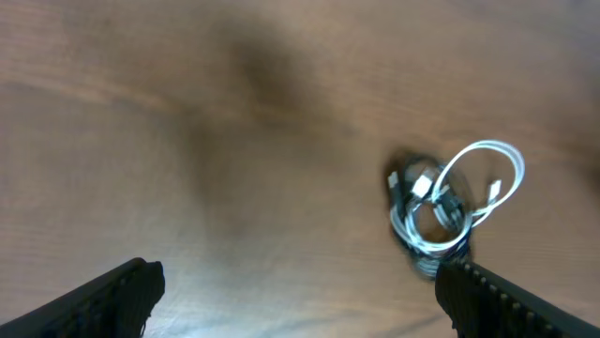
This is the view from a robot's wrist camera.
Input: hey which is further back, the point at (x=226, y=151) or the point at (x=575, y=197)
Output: The point at (x=575, y=197) is more distant.
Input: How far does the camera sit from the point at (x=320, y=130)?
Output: I'd estimate 31.9 cm.
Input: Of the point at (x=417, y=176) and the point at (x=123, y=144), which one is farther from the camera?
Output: I'd go with the point at (x=417, y=176).
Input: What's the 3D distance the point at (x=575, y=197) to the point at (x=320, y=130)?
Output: 35.6 cm or so.
